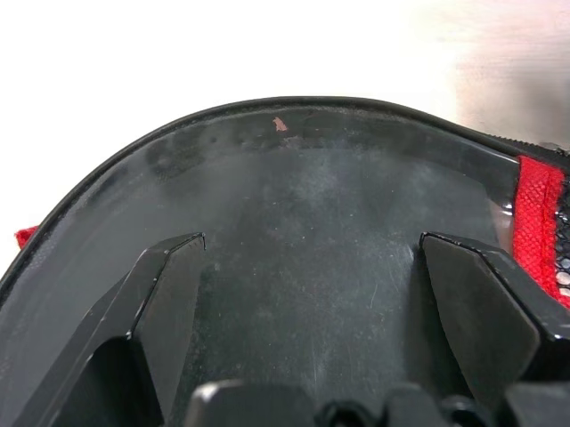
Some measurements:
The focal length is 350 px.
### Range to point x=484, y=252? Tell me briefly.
About 77 mm from the camera.

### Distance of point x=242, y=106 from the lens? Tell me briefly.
I'd estimate 136 mm.

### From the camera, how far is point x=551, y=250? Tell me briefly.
That's 100 mm.

